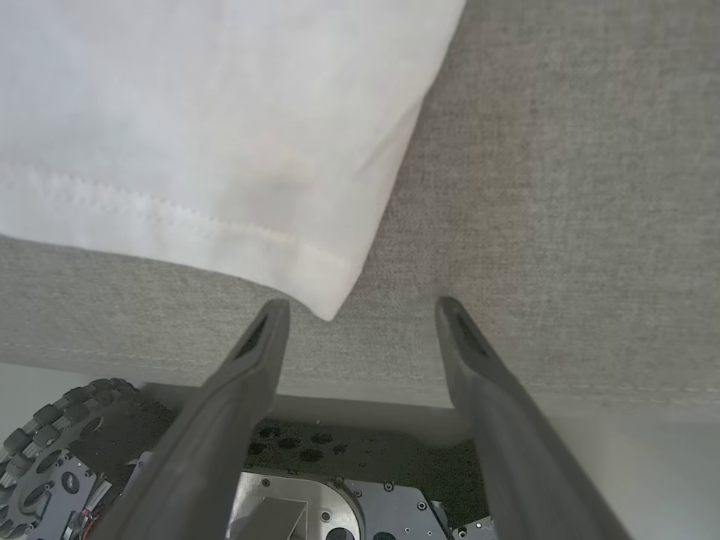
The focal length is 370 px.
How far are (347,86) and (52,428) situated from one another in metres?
0.464

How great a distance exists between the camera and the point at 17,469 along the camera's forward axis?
346 millimetres

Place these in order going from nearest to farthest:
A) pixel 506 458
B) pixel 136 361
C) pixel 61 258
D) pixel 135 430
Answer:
pixel 506 458
pixel 61 258
pixel 136 361
pixel 135 430

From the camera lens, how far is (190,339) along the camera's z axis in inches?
5.33

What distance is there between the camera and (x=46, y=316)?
0.141 m

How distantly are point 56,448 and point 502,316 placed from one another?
456mm

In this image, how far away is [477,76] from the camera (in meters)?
0.078

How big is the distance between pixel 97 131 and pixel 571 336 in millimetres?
130

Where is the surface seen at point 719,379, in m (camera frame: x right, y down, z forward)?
(0.107, 0.032, 0.101)

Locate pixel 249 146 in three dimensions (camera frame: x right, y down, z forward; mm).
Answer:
(-26, -29, 87)

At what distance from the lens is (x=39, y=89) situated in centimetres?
7.8

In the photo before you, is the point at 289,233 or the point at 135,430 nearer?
the point at 289,233

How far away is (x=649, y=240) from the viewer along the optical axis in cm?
8.6

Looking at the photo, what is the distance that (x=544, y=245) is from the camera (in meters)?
0.092

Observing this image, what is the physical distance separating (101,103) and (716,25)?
0.418ft

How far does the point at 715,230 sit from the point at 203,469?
12.0cm

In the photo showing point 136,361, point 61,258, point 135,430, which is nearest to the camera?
point 61,258

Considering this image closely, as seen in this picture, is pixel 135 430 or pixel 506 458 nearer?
pixel 506 458

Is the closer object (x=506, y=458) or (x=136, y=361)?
(x=506, y=458)

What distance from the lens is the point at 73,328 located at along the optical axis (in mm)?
144

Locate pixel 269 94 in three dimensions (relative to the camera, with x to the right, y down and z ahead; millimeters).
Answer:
(-20, -40, 83)

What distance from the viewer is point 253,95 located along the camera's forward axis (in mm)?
83

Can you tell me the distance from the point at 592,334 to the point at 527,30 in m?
0.079
